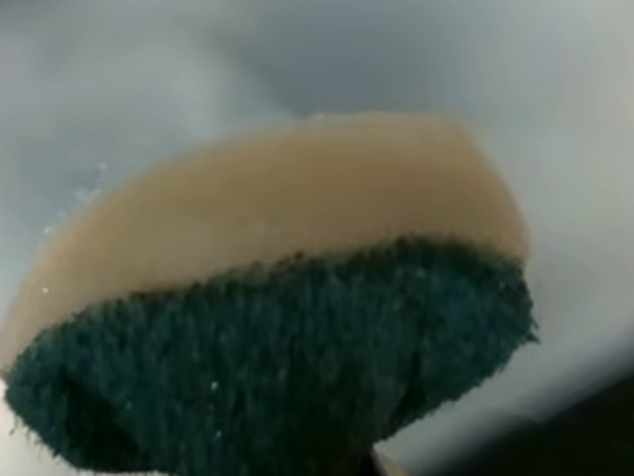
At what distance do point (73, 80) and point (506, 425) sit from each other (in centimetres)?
14.6

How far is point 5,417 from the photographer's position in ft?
0.56

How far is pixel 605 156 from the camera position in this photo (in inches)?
6.92

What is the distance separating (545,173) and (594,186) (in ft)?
0.05

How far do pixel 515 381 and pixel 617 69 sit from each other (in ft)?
0.28

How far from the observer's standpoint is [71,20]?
14.0 centimetres

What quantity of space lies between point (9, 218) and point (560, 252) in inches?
5.36

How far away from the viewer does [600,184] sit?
0.18 m

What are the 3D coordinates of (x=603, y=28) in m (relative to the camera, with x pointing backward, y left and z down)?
(-0.164, -0.068, -0.050)

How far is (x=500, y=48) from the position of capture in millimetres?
161

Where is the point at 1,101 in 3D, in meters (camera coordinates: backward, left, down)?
(-0.143, 0.067, -0.029)

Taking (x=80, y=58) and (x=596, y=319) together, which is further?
(x=596, y=319)

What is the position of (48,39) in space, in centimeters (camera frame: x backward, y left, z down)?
(-14.1, 5.6, -4.2)

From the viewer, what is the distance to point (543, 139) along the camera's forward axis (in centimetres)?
17.1

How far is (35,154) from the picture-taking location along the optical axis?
14.9 cm

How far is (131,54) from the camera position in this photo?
0.14 metres

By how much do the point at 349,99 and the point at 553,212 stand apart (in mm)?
62

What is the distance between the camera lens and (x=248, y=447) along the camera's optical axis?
0.06m

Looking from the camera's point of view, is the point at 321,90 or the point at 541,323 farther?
the point at 541,323

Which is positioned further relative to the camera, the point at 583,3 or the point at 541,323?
the point at 541,323
